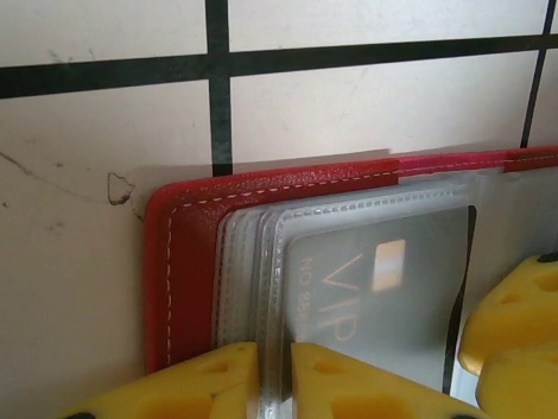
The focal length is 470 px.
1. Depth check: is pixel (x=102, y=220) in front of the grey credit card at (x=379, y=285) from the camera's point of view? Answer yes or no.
Yes
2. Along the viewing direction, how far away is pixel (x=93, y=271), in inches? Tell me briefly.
The distance between the lens and pixel (x=93, y=271) is 2.9 in.
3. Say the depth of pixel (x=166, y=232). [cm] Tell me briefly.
From the viewpoint of this photo, pixel (x=166, y=232) is 7.6 cm away.
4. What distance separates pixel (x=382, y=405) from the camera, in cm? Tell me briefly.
In this image, the depth of pixel (x=382, y=405) is roughly 7.1 cm.
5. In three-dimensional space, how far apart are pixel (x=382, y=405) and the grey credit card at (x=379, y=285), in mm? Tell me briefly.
Pixel (x=382, y=405) and the grey credit card at (x=379, y=285) sit about 36 mm from each other.
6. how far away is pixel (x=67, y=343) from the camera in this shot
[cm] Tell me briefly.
Measured from the camera, pixel (x=67, y=343) is 7.5 cm away.
